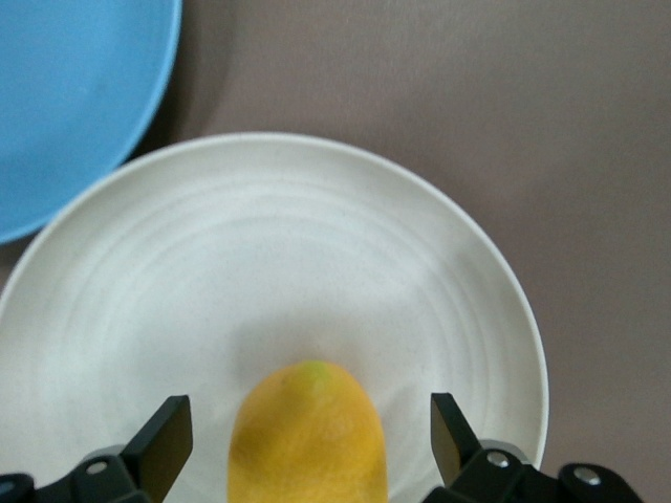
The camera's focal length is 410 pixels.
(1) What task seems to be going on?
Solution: The gripper seems to be picking up or placing a yellow fruit on a plate.
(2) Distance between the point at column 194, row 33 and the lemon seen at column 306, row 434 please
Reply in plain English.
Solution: The Euclidean distance from the point at column 194, row 33 to the lemon seen at column 306, row 434 measures 7in.
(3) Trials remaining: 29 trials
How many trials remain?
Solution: 29 trials
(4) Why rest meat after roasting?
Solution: Resting helps the meat hold on to its juices when it is cut.
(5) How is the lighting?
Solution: Soft and somewhat dim
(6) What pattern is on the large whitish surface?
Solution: Faint concentric rings
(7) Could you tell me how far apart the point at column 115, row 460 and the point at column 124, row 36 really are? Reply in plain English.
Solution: Straight-line distance, the point at column 115, row 460 to the point at column 124, row 36: 6in.
